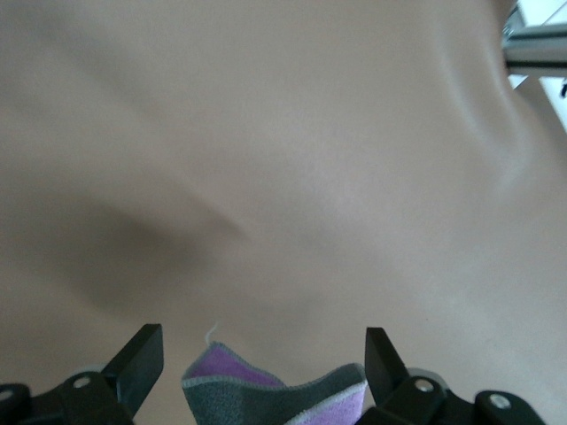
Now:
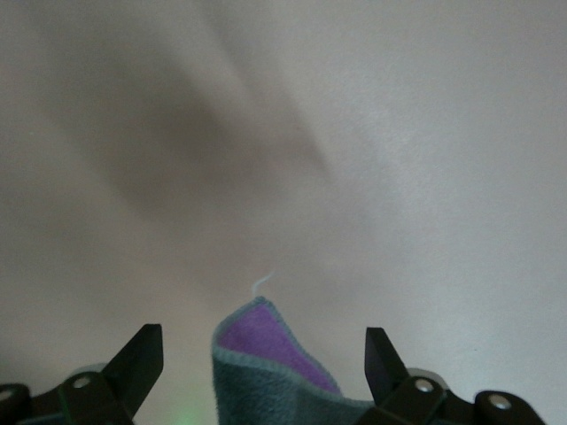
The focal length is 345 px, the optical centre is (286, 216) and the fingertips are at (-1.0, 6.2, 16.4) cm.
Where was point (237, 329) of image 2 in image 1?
[201, 369]
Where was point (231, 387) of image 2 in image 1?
[196, 400]
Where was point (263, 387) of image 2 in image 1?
[214, 392]
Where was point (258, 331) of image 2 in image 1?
[217, 365]
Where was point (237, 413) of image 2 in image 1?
[203, 413]
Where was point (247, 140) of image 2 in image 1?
[176, 234]
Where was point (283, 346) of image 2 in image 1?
[237, 369]
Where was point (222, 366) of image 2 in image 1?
[188, 389]
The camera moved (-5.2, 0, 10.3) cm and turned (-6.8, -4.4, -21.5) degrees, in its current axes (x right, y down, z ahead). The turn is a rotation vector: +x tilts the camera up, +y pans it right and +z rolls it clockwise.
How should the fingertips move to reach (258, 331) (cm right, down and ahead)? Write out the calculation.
Same point in image 1: (217, 365)
Lens distortion: small
With the camera's turn undone = (217, 365) rotated by (6.8, 4.4, 21.5) degrees = (206, 289)
Parallax in x = 206 − 258 = -52 px
Pixels from centre = 206 − 286 = -80 px
Depth = (focal length × move right − pixels from centre × move ahead) / parallax = (345 × (-5.2) − (-80) × 10.3) / (-52) = (-1794 − (-824)) / (-52) = -970 / (-52) = 18.7 cm
Right of the camera = (x − centre x) × depth / focal length = (258 − 286) × 18.7 / 345 = -1.5 cm
Down from the camera = (y − centre y) × depth / focal length = (331 − 216) × 18.7 / 345 = 6.2 cm
Offset = (right, down, depth) − fingertips = (-1.5, 6.2, 18.7) − (-1.0, 6.2, 16.4) = (-0.5, 0.0, 2.3) cm
Between the fingers? no
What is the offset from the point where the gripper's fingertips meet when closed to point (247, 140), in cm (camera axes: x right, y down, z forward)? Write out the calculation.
Same point in image 1: (176, 234)
Lens distortion: small
With the camera's turn undone = (176, 234) rotated by (6.8, 4.4, 21.5) degrees = (212, 158)
Parallax in x = 212 − 247 = -35 px
Pixels from centre = 212 − 286 = -74 px
Depth = (focal length × move right − pixels from centre × move ahead) / parallax = (345 × (-5.2) − (-74) × 10.3) / (-35) = (-1794 − (-762.2)) / (-35) = -1031.8 / (-35) = 29.5 cm
Right of the camera = (x − centre x) × depth / focal length = (247 − 286) × 29.5 / 345 = -3.3 cm
Down from the camera = (y − centre y) × depth / focal length = (140 − 216) × 29.5 / 345 = -6.5 cm
Offset = (right, down, depth) − fingertips = (-3.3, -6.5, 29.5) − (-1.0, 6.2, 16.4) = (-2.3, -12.7, 13.1) cm
Between the fingers? no
